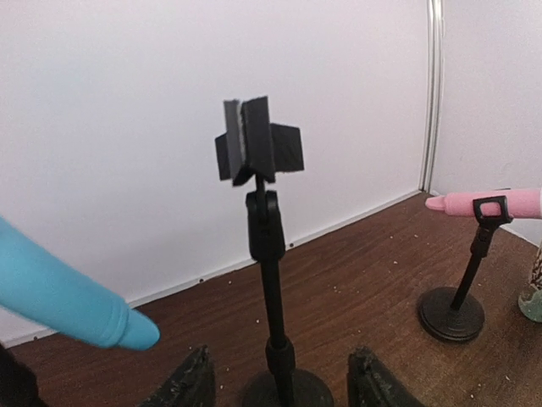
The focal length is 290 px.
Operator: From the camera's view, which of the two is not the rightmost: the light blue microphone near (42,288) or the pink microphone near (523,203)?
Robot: The light blue microphone
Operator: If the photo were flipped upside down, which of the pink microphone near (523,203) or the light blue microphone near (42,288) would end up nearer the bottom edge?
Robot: The pink microphone
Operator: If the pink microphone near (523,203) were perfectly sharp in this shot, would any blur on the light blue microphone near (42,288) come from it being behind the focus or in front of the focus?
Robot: In front of the focus
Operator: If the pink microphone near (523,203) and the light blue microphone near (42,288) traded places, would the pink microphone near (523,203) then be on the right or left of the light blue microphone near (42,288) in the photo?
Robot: Left
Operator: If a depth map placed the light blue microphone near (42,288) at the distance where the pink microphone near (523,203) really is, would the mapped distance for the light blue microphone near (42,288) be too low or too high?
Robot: Too high
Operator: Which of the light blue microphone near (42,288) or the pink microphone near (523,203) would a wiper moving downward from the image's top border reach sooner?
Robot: The pink microphone
